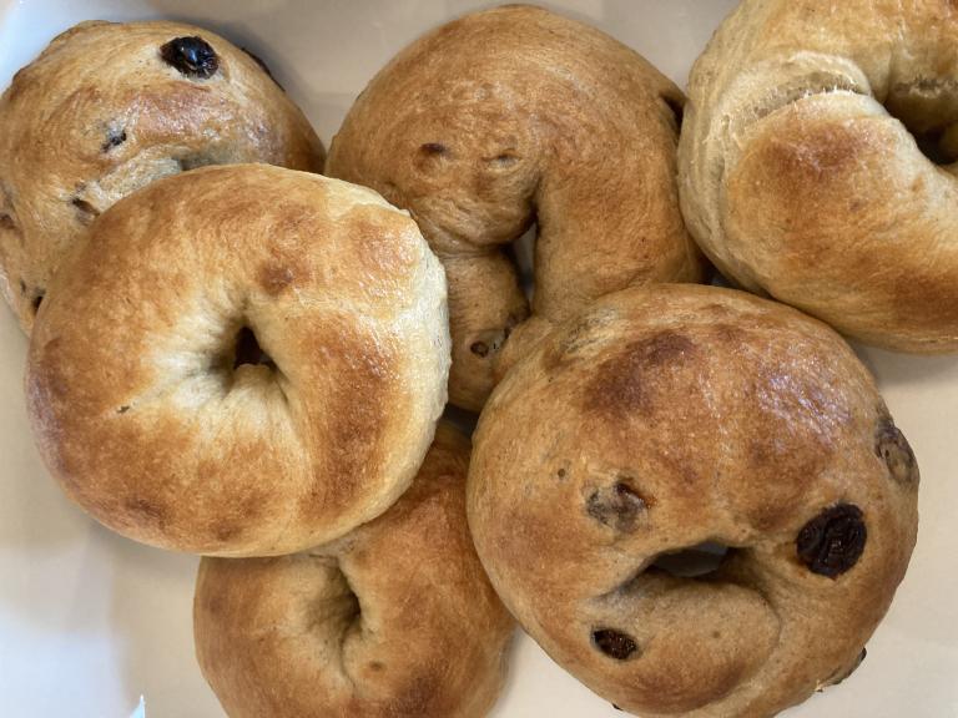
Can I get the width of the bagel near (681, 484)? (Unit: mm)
Looks like 98 mm.
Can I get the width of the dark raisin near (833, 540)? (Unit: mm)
Looks like 14 mm.
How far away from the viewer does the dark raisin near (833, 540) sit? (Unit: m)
Maybe 0.290 m.
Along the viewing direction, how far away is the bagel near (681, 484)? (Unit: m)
Close to 0.286 m.
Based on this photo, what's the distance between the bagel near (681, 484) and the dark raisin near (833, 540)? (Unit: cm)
Looks like 3.6 cm.
